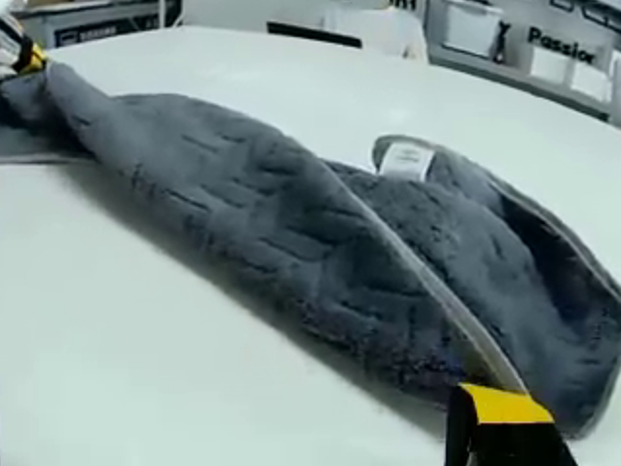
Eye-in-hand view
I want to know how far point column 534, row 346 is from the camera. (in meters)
Looks like 0.190m.
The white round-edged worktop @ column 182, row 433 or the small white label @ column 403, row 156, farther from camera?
The small white label is deeper.
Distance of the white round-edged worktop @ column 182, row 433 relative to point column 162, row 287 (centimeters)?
Close to 8.5cm.
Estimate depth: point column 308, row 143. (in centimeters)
39.7cm or so.
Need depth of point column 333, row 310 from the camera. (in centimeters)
Depth: 18.2cm.
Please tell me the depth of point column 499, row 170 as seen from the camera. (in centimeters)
Depth: 41.7cm.
